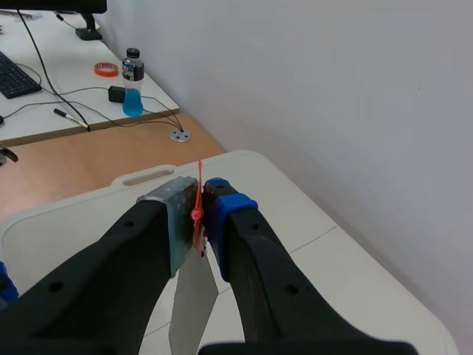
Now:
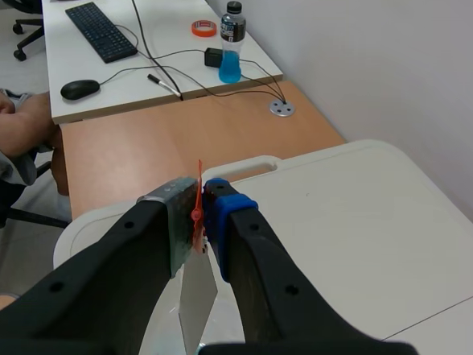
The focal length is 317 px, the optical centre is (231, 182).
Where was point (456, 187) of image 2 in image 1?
[308, 182]
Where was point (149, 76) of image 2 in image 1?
[55, 110]
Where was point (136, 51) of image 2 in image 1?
[40, 88]
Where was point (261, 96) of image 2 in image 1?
[162, 125]
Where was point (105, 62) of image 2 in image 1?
[8, 97]
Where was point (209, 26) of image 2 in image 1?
[111, 67]
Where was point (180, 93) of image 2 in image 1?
[87, 125]
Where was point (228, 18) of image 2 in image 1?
[128, 61]
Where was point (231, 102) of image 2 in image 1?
[135, 131]
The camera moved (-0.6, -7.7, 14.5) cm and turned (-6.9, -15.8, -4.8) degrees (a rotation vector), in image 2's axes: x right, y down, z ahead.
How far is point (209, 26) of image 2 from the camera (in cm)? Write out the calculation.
In image 1: (111, 67)
Lens distortion: small
Without the rotation = (111, 67) rotated by (6.9, 15.8, 4.8) degrees = (211, 24)
Parallax in x = 211 - 209 = 2 px, too small to triangulate
Depth by eye ≈ 113.9 cm
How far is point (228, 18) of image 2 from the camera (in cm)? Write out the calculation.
In image 1: (128, 61)
Lens distortion: small
Without the rotation = (128, 61) rotated by (6.9, 15.8, 4.8) degrees = (228, 17)
Parallax in y = 17 - 18 = -1 px, too small to triangulate
Depth by eye ≈ 81.8 cm
